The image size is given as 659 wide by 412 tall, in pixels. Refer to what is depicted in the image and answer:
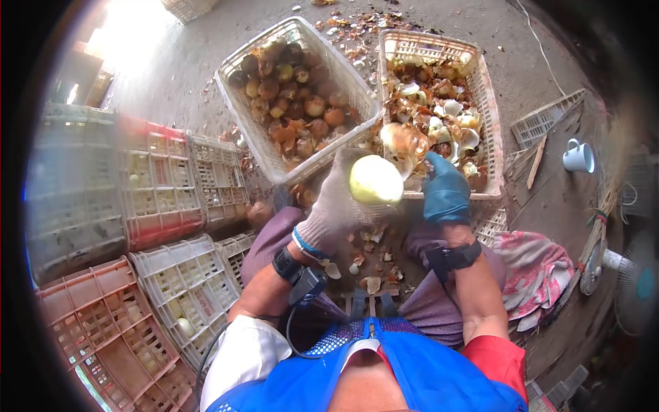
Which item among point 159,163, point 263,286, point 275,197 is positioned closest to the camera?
point 263,286

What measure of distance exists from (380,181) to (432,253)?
16.2cm

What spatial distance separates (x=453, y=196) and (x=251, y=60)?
722mm

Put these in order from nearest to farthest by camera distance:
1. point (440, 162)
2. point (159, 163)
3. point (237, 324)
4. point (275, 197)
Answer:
point (237, 324) → point (440, 162) → point (159, 163) → point (275, 197)

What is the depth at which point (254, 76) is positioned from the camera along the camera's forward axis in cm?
55.8

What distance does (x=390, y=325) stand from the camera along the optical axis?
30.0cm

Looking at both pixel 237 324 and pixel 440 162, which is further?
pixel 440 162

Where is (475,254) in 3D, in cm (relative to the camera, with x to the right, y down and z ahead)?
(20.1, 6.7, 28.5)

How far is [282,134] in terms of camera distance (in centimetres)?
65.6

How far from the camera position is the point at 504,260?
1.273 ft

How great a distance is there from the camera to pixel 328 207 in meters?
0.273

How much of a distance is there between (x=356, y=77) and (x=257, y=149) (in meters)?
0.331

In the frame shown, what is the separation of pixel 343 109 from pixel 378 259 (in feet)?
1.884

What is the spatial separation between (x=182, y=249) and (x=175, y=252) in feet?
0.088

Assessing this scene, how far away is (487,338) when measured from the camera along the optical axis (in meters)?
0.191

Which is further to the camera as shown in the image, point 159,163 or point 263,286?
point 159,163

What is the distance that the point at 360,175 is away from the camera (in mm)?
263

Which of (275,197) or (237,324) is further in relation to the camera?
(275,197)

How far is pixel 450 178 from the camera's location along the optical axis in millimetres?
314

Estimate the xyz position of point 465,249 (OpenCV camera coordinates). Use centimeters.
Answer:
(18.5, 5.8, 29.4)

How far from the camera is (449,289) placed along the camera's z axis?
13.57 inches

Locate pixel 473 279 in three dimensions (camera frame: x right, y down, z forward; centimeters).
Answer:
(19.9, 10.6, 27.9)

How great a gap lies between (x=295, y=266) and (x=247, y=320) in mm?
110
